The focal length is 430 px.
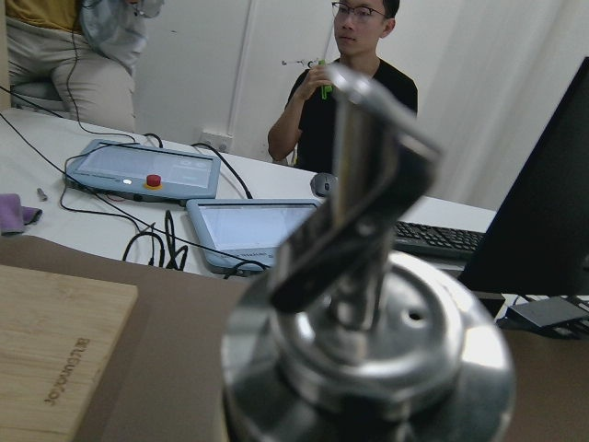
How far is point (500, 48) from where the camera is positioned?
2.045m

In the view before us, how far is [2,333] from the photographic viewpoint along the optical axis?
0.372m

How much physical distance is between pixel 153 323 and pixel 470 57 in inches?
87.52

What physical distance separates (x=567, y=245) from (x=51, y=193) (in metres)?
0.866

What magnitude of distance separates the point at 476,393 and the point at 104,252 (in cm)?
66.4

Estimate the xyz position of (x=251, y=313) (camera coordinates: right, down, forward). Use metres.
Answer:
(-0.017, 0.036, 0.164)

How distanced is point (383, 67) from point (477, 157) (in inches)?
39.02

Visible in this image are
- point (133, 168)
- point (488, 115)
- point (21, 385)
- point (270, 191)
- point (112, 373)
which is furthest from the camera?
point (488, 115)

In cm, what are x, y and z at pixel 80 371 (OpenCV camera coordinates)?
(-18.1, 12.8, 35.8)

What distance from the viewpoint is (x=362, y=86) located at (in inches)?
4.52

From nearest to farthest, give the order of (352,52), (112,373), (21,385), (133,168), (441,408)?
(441,408) → (21,385) → (112,373) → (133,168) → (352,52)

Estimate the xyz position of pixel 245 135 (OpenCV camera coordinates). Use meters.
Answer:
(-0.282, -0.470, 2.383)

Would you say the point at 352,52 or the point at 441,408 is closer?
the point at 441,408

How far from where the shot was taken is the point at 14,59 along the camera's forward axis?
1319 mm

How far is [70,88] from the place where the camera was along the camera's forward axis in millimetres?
1306

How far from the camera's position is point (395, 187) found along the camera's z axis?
0.112m

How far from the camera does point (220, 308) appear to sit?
1.577 feet

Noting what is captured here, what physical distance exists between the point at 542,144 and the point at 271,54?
6.299 feet

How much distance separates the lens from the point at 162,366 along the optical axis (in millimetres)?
396

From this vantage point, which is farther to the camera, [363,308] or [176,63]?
[176,63]

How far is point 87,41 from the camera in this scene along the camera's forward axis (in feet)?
4.497

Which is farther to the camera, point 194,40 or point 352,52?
point 194,40

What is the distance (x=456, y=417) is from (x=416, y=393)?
15mm
